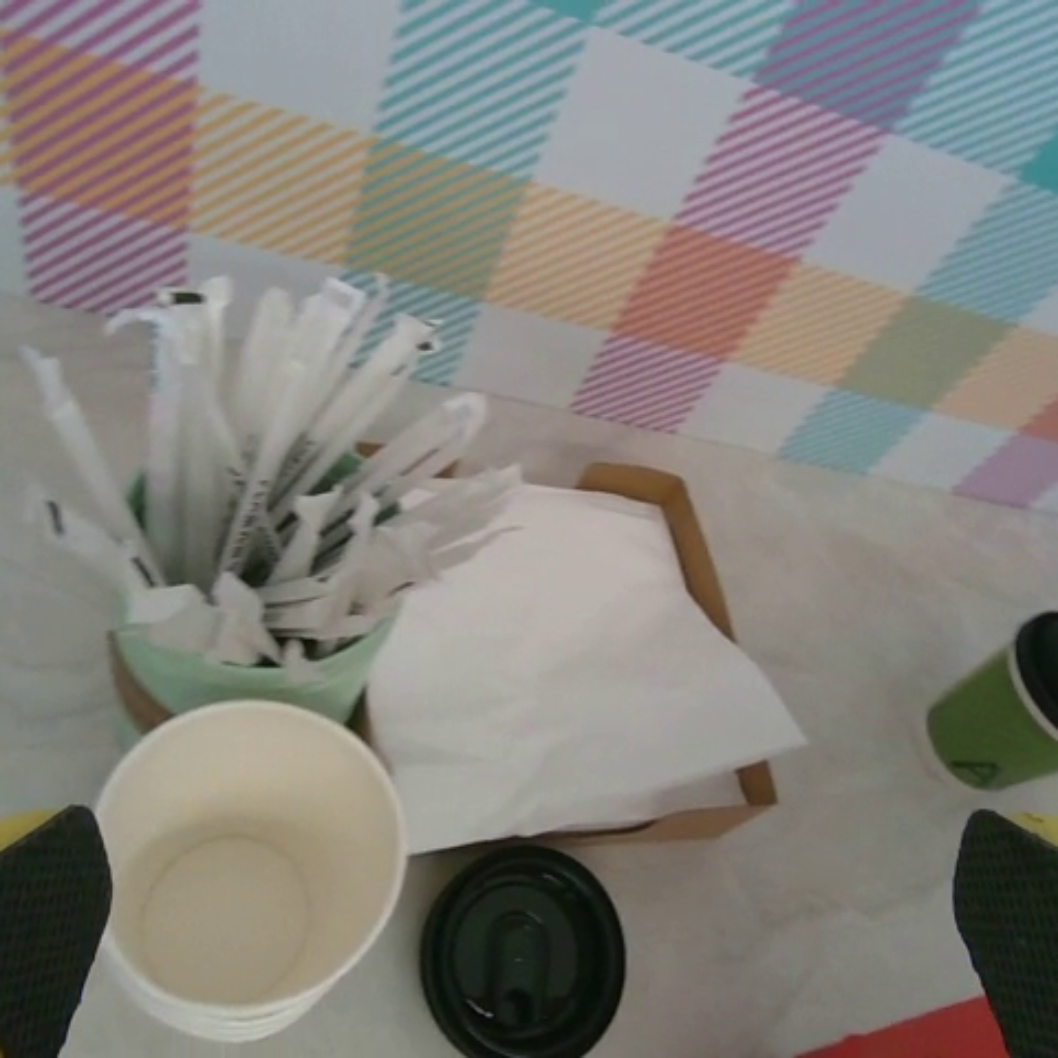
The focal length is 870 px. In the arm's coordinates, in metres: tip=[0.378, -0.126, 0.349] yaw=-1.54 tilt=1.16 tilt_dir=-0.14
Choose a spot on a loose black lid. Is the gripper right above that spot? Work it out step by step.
Loose black lid: pixel (521, 953)
Spot straight below the gripper: below the image
Offset right in the image: about 0.113 m
Offset up in the image: about 0.064 m
Image right, in the arm's axes = (cos(yaw), sin(yaw)) = (cos(-1.54), sin(-1.54)) = (0.031, -1.000)
Image up, in the arm's axes = (-sin(yaw), cos(yaw)) = (1.000, 0.031)
Move = offset right * image right + offset up * image up = 0.113 * (0.031, -1.000) + 0.064 * (1.000, 0.031) = (0.068, -0.111) m
Target = tip + move = (0.378, -0.126) + (0.068, -0.111) = (0.446, -0.237) m
Distance to move = sqrt(0.068^2 + (-0.111)^2) = 0.130 m
Lined up (within 0.02 m)? 0.130 >= 0.02, so no
